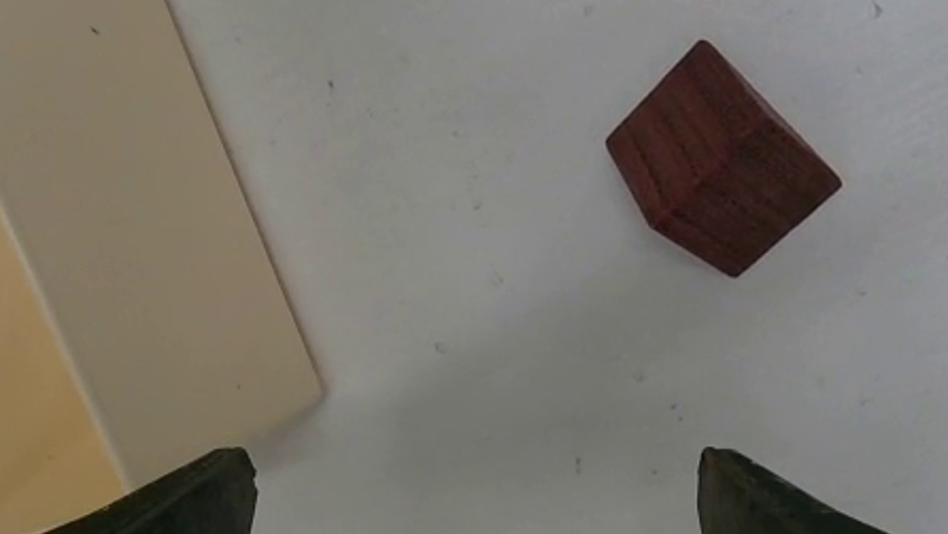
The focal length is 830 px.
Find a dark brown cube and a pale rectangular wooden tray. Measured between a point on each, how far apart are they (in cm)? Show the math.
Dark brown cube: at (723, 158), depth ≈ 15.5 cm
Pale rectangular wooden tray: at (30, 215), depth ≈ 15.8 cm
Gap across the image ≈ 13.2 cm
Depth gap = 15.8 - 15.5 = 0.3 cm
Straight-line distance = sqrt(gap across the image^2 + depth gap^2) = sqrt(13.2^2 + 0.3^2) = 13.2 cm
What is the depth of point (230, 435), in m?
0.191
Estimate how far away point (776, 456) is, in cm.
18.8
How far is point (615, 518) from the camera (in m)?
0.209
